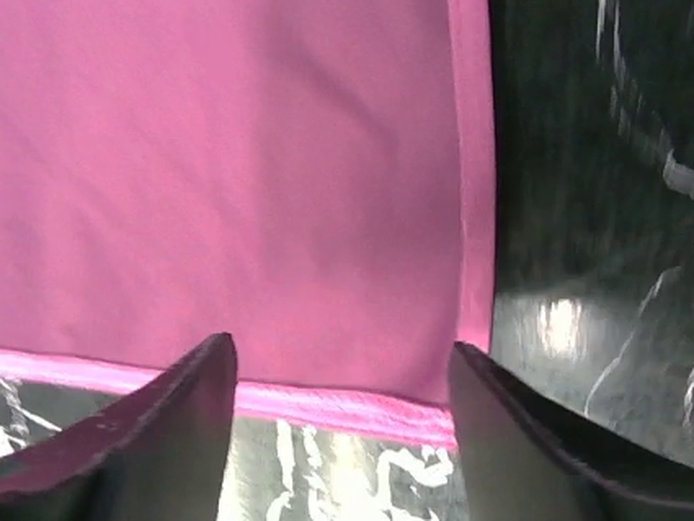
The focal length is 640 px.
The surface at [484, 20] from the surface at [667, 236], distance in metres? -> 0.061
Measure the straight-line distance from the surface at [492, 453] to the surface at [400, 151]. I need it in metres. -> 0.075
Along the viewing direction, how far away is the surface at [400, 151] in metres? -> 0.152
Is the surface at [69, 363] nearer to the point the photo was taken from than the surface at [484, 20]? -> no
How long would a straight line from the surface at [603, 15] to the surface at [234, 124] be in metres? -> 0.088
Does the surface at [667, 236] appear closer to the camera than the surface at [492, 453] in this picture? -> no
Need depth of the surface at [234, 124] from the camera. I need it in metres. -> 0.163
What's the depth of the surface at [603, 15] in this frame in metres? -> 0.126
